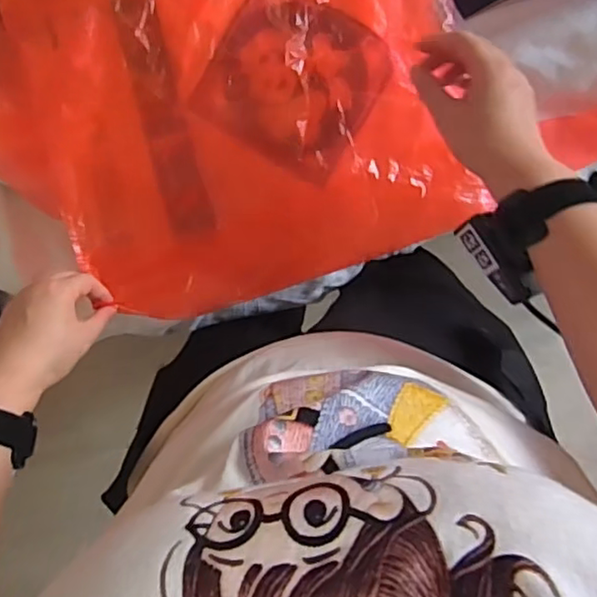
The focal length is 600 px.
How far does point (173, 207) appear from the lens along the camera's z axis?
55.7 cm

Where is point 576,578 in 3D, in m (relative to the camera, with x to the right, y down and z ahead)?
(0.075, 0.073, 0.190)

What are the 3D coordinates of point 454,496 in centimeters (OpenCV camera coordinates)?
(4.8, 5.9, 21.0)

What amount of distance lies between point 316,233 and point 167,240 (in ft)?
0.47

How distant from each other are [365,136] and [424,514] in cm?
42.6

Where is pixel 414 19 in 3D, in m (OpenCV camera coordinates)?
(0.104, -0.257, 0.517)

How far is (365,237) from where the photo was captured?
1.852ft

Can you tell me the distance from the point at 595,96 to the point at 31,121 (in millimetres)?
539

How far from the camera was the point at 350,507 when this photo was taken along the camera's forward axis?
211mm

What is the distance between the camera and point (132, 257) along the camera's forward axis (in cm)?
56.2

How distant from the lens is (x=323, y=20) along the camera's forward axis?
0.51 metres

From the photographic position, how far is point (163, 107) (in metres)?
0.53

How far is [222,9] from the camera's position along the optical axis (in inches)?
19.88

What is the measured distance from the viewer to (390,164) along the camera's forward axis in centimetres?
54.0

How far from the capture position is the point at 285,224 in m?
0.56

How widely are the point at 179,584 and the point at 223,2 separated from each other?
0.47 meters
